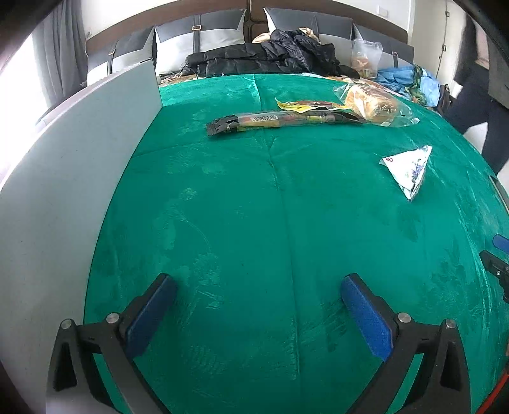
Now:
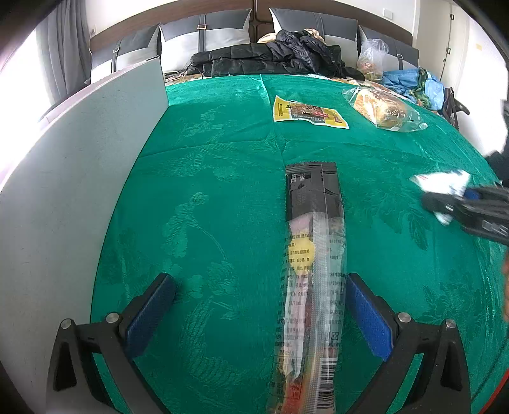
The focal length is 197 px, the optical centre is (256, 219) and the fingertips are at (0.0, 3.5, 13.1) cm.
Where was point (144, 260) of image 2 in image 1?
[135, 253]
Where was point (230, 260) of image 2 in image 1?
[215, 251]
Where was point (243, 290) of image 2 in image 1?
[229, 280]
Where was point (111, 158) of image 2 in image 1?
[105, 157]
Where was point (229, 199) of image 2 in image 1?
[216, 194]
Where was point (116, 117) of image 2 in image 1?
[110, 119]
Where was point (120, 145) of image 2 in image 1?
[114, 145]
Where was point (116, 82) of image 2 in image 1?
[110, 84]
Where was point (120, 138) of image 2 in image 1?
[114, 138]
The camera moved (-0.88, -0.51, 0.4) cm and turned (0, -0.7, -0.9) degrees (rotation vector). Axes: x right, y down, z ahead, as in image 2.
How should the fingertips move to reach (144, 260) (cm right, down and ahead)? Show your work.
Match in image 1: (135, 253)
Lens distortion: too large to triangulate
Estimated depth ≈ 12.1 cm
Right of the camera ≈ -7.9 cm
Down from the camera ≈ 2.9 cm
Offset = (right, down, depth) − fingertips = (-7.9, 2.9, 12.1) − (0.0, 3.5, 13.1) = (-7.9, -0.6, -1.0) cm
If I closed now, would that point be between the fingertips? no
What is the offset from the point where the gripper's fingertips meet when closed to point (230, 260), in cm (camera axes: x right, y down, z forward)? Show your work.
Match in image 1: (215, 251)
Lens distortion: small
Corrected for the turn = (215, 251) rotated by (0, 0.7, 0.9) degrees = (217, 250)
Disparity in x = 217 − 230 = -13 px
Pixels from centre = 217 − 256 = -39 px
Depth = (focal length × move right − pixels from centre × move ahead) ÷ disparity = (197 × (-0.88) − (-39) × 0.4) ÷ (-13) = (-173.36 − (-15.6)) ÷ (-13) = -157.76 ÷ (-13) = 12.1 cm
Right of the camera = (x − centre x) × depth ÷ focal length = (230 − 256) × 12.1 ÷ 197 = -1.6 cm
Down from the camera = (y − centre y) × depth ÷ focal length = (260 − 219) × 12.1 ÷ 197 = 2.5 cm
Offset = (right, down, depth) − fingertips = (-1.6, 2.5, 12.1) − (0.0, 3.5, 13.1) = (-1.6, -1.0, -1.0) cm
If I closed now, would that point be between the fingertips? maybe
